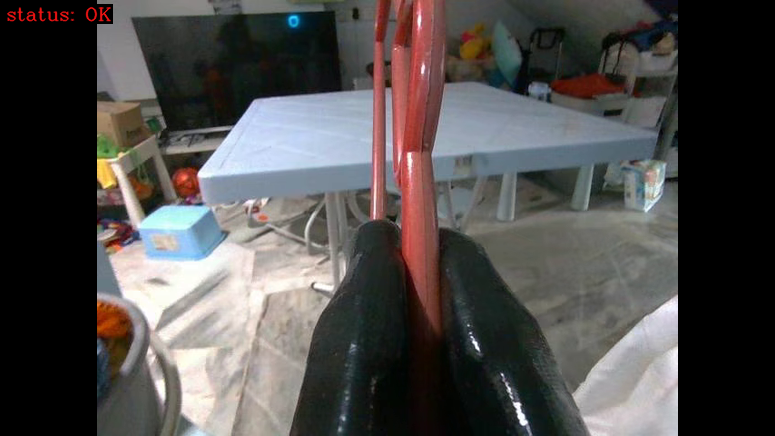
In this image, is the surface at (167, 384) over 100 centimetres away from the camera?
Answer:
no
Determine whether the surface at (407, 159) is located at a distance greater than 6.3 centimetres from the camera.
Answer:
yes
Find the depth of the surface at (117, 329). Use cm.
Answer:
~44.7 centimetres
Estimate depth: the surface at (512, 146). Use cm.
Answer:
~58.2 centimetres
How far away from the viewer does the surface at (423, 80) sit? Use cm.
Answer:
~8.7 centimetres
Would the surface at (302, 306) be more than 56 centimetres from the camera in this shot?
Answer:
yes
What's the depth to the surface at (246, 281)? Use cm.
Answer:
~148.5 centimetres
